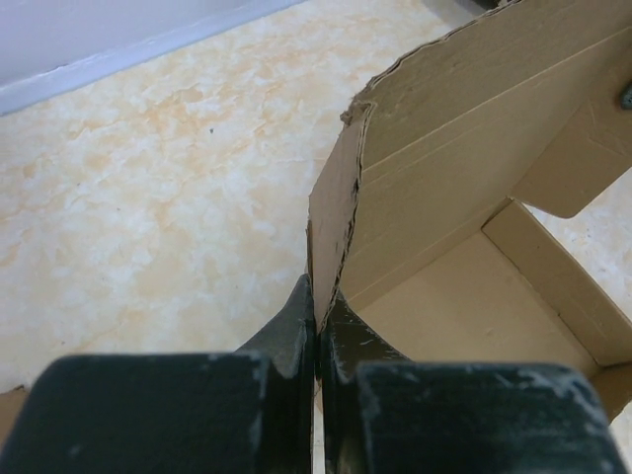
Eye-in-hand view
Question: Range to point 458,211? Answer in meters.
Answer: around 0.298 meters

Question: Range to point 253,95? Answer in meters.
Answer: around 0.486 meters

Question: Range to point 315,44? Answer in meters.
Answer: around 0.525 meters

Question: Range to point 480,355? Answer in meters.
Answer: around 0.371 meters

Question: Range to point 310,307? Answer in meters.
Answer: around 0.112 meters

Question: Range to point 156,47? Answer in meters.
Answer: around 0.510 meters

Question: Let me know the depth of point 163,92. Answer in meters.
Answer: around 0.482 meters

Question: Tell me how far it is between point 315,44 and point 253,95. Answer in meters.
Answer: around 0.121 meters

